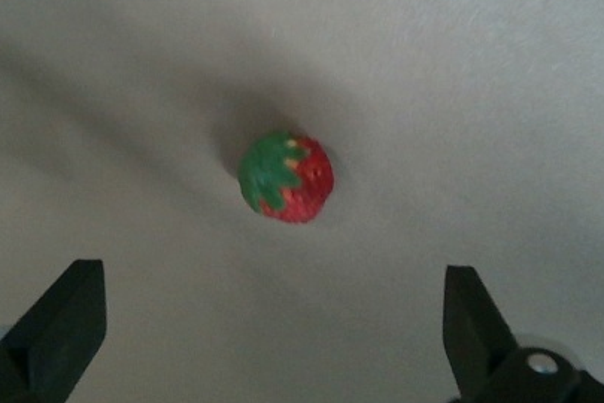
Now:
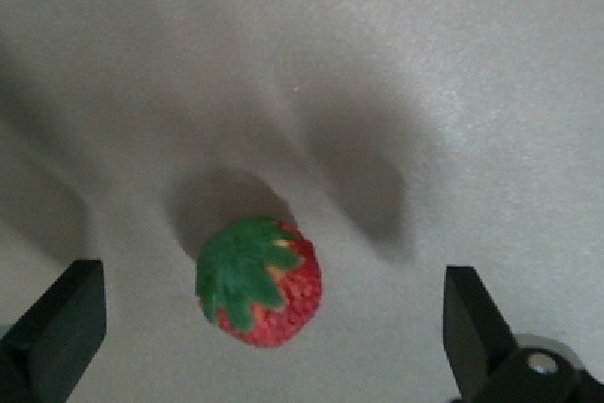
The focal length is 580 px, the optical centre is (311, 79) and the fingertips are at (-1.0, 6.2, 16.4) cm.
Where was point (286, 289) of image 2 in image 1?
[302, 173]
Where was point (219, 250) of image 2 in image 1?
[248, 159]
